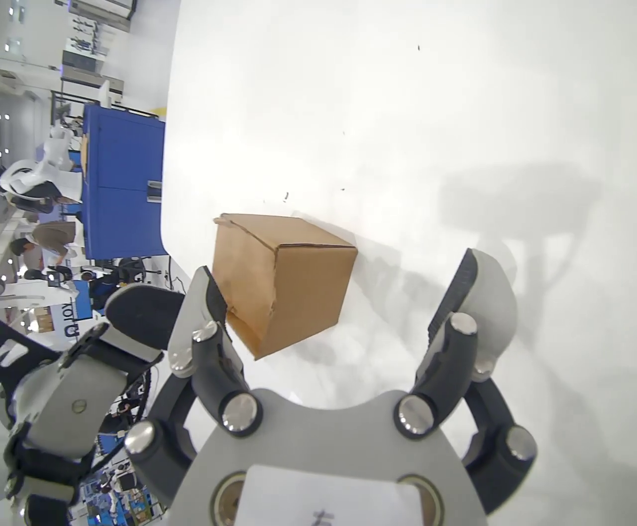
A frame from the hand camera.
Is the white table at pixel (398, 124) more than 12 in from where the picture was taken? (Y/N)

N.

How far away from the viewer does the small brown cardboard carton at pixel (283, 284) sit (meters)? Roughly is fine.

The camera is 0.15 m from the small brown cardboard carton at pixel (283, 284).

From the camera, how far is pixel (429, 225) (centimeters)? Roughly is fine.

It's 16 cm away.

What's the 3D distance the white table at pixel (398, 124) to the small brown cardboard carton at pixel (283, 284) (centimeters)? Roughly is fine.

Estimated: 14 cm.

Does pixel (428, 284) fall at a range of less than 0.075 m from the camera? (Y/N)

N.

